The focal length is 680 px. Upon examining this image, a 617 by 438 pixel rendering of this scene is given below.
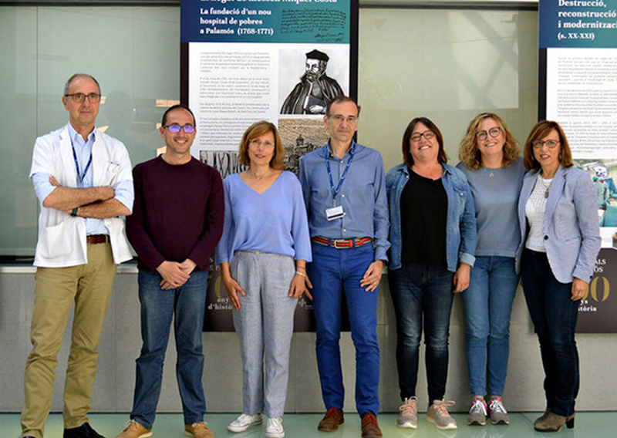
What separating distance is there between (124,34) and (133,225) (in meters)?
1.85

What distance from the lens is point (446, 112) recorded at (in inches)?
201

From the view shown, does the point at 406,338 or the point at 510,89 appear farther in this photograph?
the point at 510,89

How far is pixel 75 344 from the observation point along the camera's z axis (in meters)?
3.83

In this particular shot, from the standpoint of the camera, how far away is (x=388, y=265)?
14.0 ft

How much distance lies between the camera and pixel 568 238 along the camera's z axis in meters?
4.10

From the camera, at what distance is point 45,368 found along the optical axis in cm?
365

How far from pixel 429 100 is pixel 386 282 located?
146cm

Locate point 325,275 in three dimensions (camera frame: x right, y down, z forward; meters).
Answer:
(0.10, 0.34, 4.08)

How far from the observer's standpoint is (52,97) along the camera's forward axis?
4.98 meters

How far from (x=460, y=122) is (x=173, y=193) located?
7.69ft

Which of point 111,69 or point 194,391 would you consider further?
point 111,69

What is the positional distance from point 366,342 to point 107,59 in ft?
9.19

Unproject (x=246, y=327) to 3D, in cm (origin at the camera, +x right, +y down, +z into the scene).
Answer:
(-37, 64, 401)

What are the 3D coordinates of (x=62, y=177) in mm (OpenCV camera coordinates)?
(-1332, -224, 3686)

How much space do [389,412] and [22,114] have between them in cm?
338

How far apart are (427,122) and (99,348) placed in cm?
260

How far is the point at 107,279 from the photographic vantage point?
3.81m

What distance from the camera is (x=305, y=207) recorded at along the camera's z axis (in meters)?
4.04

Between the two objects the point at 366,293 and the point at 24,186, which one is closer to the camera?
the point at 366,293

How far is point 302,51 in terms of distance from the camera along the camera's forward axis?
473cm
